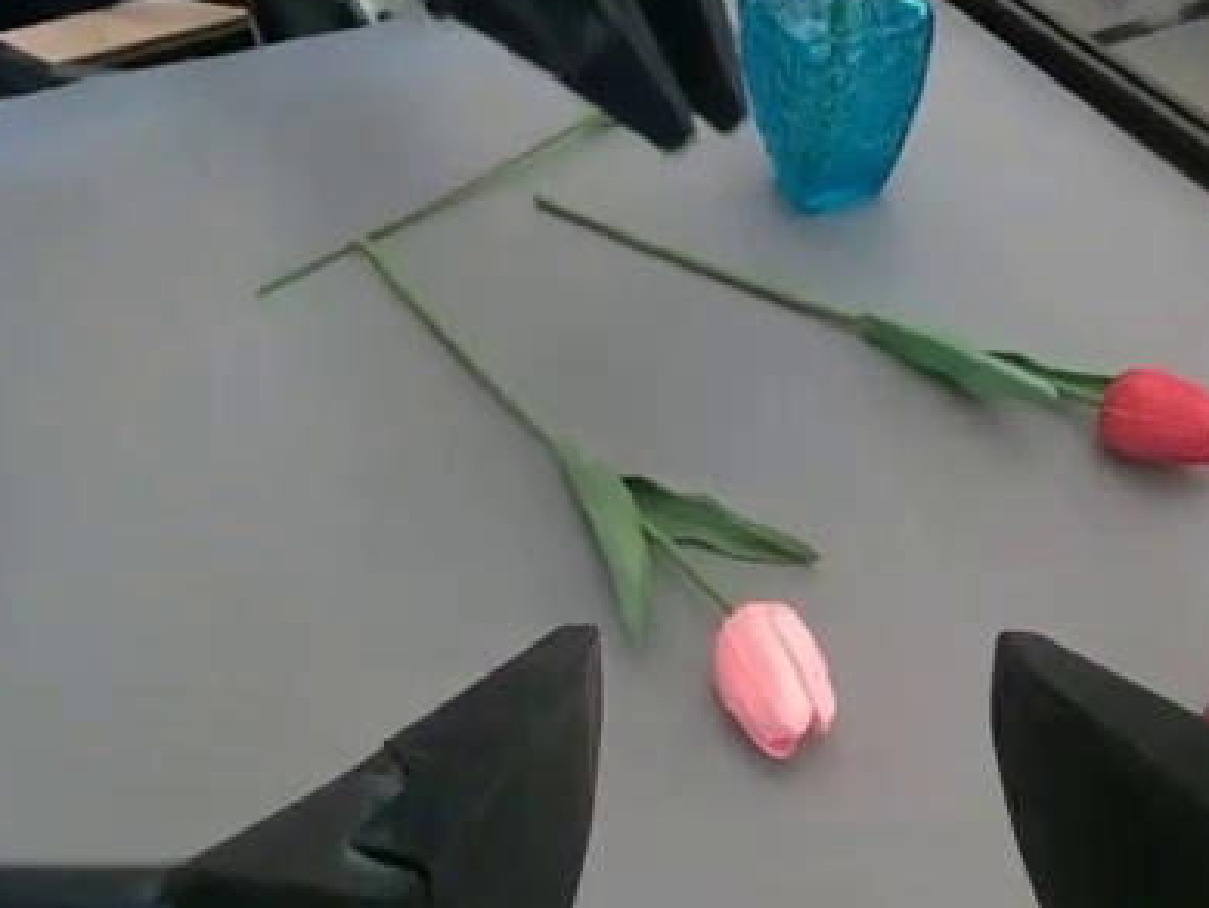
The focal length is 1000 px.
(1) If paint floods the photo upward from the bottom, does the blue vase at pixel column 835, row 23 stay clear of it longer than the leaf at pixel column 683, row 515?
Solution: Yes
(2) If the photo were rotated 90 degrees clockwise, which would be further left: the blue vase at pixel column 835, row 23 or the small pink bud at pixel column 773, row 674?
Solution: The small pink bud
